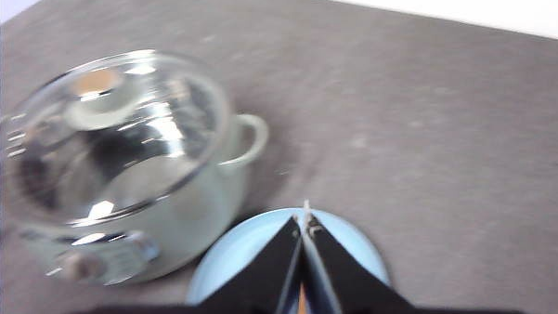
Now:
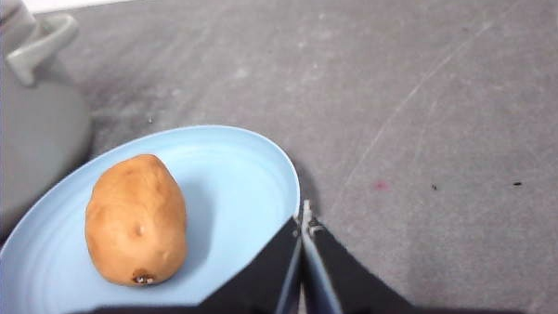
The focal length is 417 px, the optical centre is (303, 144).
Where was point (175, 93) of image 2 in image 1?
[304, 145]
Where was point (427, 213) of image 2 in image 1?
out of view
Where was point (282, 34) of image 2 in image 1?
[401, 104]
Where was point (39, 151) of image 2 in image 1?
[220, 213]
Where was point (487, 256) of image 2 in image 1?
out of view
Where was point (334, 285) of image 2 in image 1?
on the gripper
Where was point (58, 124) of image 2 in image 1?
[234, 192]
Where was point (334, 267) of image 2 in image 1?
on the gripper
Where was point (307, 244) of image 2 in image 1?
on the gripper
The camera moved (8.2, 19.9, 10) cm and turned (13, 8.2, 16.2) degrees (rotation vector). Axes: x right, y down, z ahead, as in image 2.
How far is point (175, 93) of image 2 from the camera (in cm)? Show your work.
In image 1: (304, 145)
Lens distortion: small
Corrected for the turn = (304, 145) rotated by (-13, -8.2, -16.2) degrees = (258, 249)
Parallax in y = 249 - 93 = 156 px
Pixels from centre = 249 - 144 = 105 px
Depth = (focal length × move down - pixels from centre × move ahead) / parallax = (417 × 19.9 - 105 × 10) / 156 = (8298.3 - 1050) / 156 = 7248.3 / 156 = 46.5 cm
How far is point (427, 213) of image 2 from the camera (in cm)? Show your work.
In image 1: out of view, so can't triangulate
Depth by eye ≈ 27.1 cm
